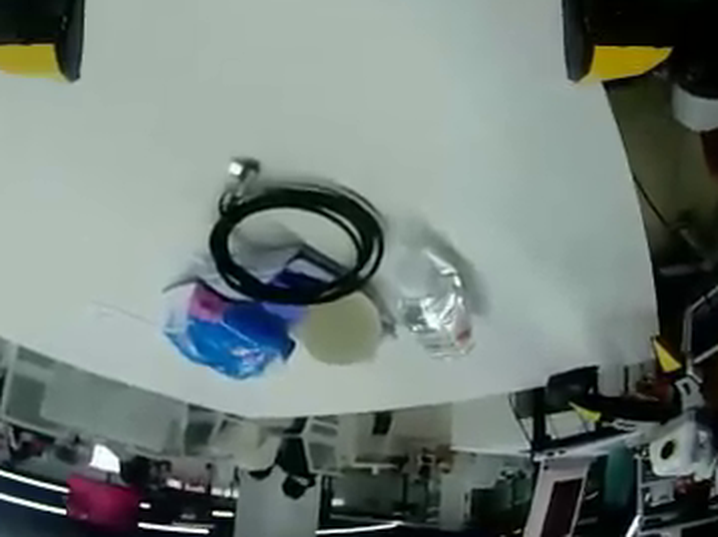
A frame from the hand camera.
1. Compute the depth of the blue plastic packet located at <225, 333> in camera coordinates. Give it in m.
About 0.404 meters
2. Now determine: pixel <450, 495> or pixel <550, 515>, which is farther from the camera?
Pixel <450, 495>
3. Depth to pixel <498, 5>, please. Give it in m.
About 0.160 meters
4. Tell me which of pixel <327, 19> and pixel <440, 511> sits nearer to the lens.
Pixel <327, 19>
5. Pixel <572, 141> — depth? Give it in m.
About 0.230 meters
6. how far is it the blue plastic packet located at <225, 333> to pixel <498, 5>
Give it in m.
About 0.364 meters
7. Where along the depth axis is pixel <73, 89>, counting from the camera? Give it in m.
About 0.196 meters
